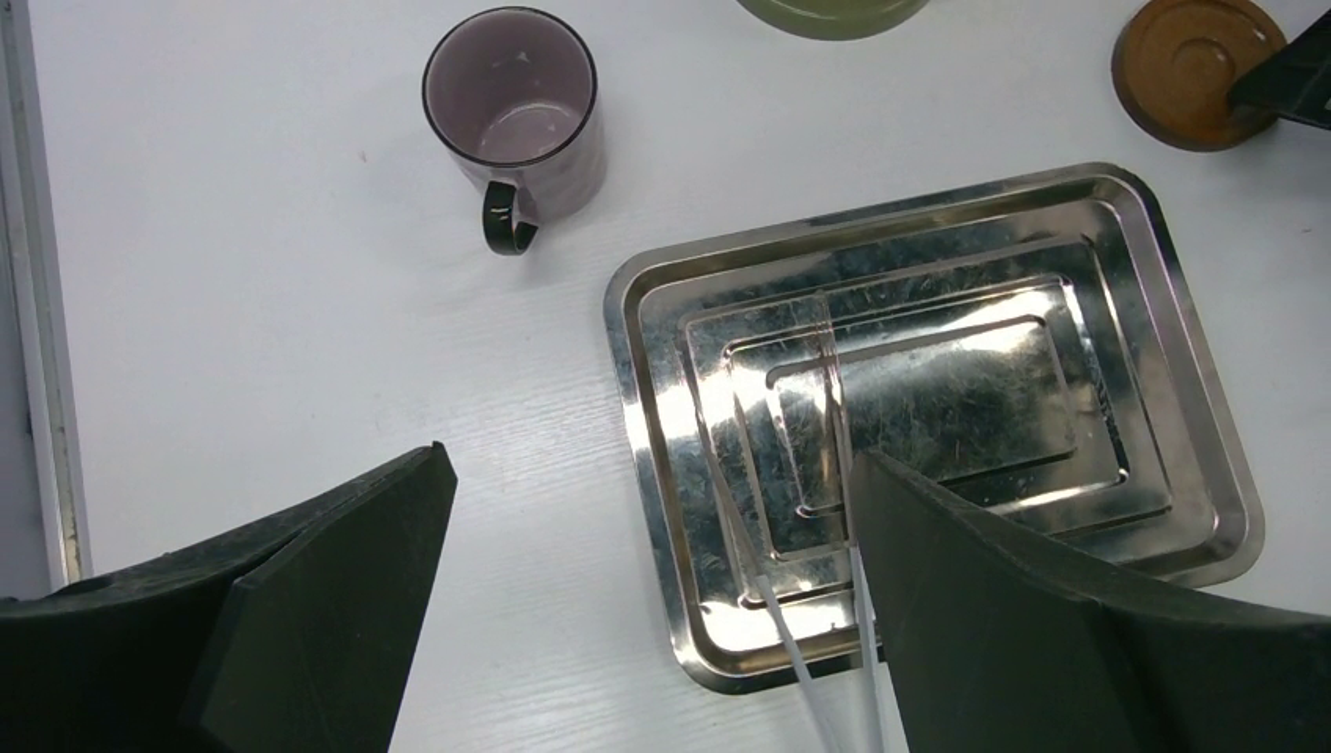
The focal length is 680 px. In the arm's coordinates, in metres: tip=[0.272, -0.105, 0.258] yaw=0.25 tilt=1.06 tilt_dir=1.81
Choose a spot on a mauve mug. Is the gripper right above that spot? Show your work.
Mauve mug: pixel (510, 69)
Spot straight below the gripper: (668, 484)
Gap right in the picture ≈ -0.088 m
Gap up in the picture ≈ 0.226 m
Picture right, in the arm's axes = (cos(yaw), sin(yaw)) = (cos(0.25), sin(0.25)) = (0.969, 0.247)
Picture up, in the arm's axes = (-sin(yaw), cos(yaw)) = (-0.247, 0.969)
Move = gap right × picture right + gap up × picture up = -0.088 × (0.969, 0.247) + 0.226 × (-0.247, 0.969) = (-0.141, 0.197) m
Target = tip + move = (0.272, -0.105) + (-0.141, 0.197) = (0.131, 0.092) m
Length of the move = √((-0.141)² + 0.197²) = 0.242 m
Lined up (within 0.02 m)? 0.242 ≥ 0.02, so no
